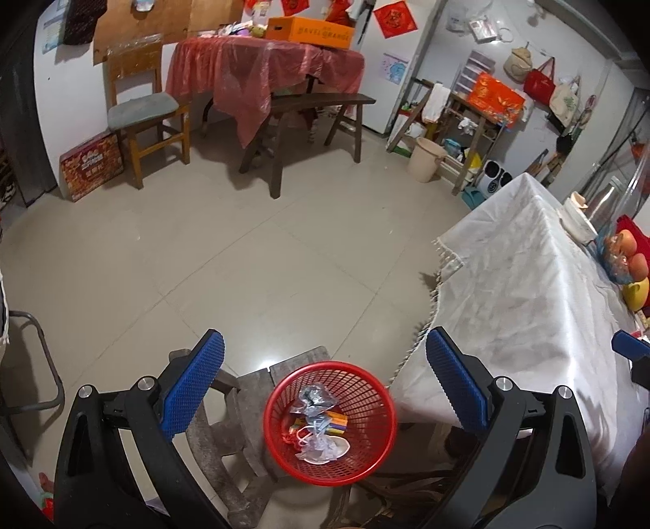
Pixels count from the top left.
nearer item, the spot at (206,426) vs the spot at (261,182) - The spot at (206,426)
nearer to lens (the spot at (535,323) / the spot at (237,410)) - The spot at (535,323)
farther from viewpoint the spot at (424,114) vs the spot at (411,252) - The spot at (424,114)
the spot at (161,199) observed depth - 106.3 centimetres
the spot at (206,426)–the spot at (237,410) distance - 19.6 centimetres
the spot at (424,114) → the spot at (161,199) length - 198.7 centimetres
